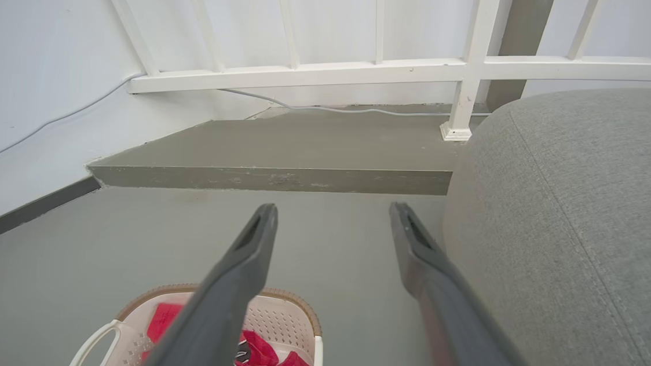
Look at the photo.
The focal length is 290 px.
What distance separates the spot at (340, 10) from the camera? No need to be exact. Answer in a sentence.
The spot at (340, 10) has a depth from the camera of 80 cm.
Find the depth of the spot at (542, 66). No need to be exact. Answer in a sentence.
The range from the camera to the spot at (542, 66) is 58 cm.
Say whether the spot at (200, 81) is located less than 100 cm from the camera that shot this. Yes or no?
Yes
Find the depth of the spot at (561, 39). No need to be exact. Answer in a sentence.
Measured from the camera, the spot at (561, 39) is 71 cm away.
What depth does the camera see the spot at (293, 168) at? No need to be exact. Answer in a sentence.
The depth of the spot at (293, 168) is 69 cm.
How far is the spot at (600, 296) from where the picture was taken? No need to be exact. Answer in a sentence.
The camera's distance to the spot at (600, 296) comes out to 17 cm.
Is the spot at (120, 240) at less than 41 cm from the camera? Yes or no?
No
